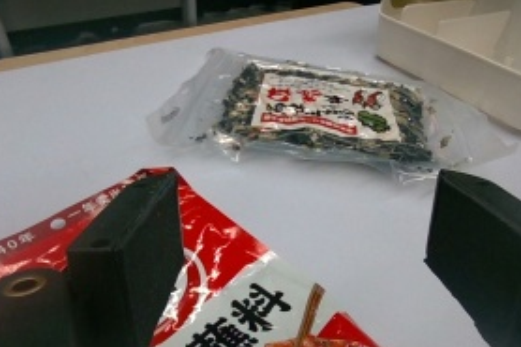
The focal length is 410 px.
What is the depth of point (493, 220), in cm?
8.4
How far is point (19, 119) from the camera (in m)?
0.320
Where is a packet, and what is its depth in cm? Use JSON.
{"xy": [310, 111], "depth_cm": 34.1}
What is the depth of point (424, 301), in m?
0.230
